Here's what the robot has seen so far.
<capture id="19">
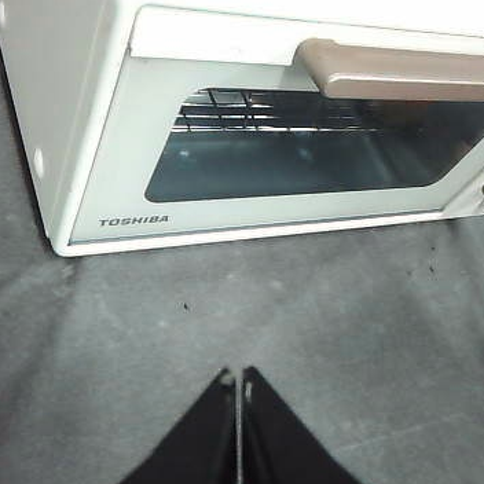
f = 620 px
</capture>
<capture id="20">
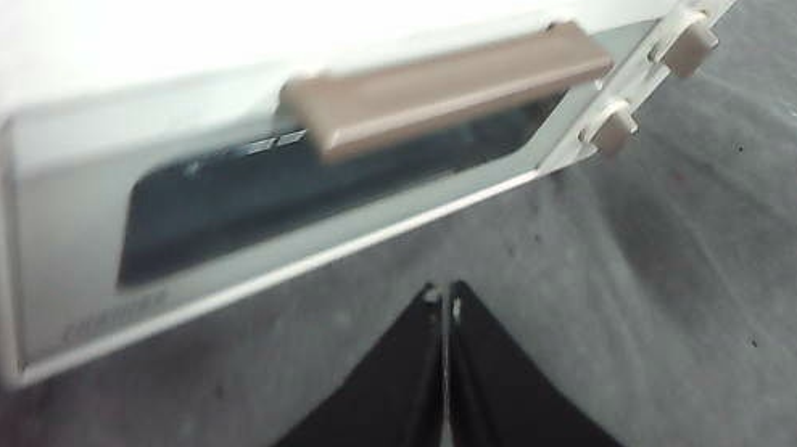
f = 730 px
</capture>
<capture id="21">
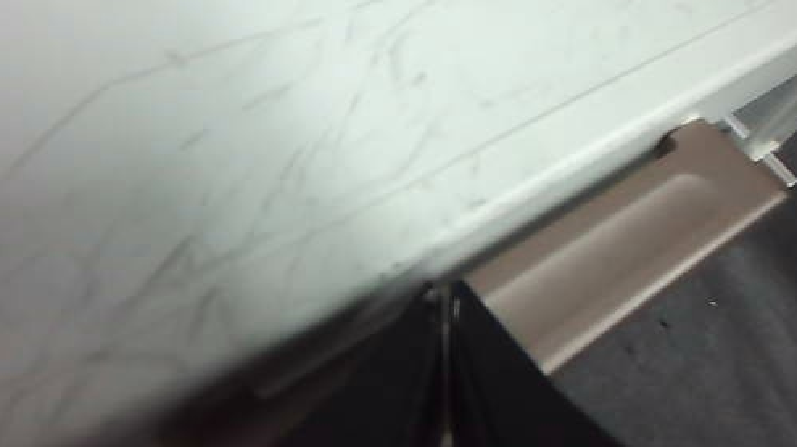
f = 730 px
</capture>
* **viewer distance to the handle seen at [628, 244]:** 0.151 m
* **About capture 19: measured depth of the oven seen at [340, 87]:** 0.260 m
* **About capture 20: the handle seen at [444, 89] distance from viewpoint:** 0.246 m
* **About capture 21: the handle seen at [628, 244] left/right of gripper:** right
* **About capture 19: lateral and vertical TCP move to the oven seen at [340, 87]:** right: 0.041 m, up: 0.038 m
